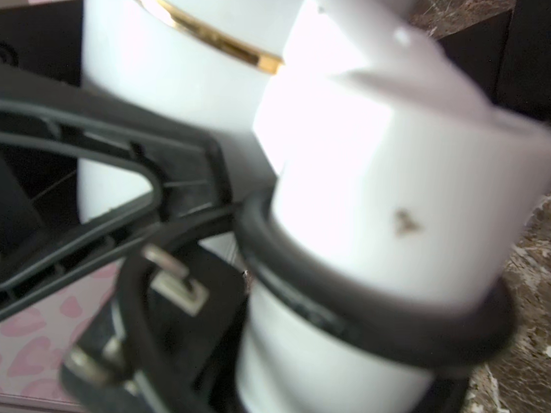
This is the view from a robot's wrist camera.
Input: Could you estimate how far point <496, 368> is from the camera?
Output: 279 millimetres
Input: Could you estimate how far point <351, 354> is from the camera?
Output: 45 millimetres
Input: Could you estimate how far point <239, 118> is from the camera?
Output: 63 millimetres
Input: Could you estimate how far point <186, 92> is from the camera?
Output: 61 millimetres
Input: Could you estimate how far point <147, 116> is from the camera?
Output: 63 millimetres
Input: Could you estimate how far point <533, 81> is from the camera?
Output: 337 millimetres
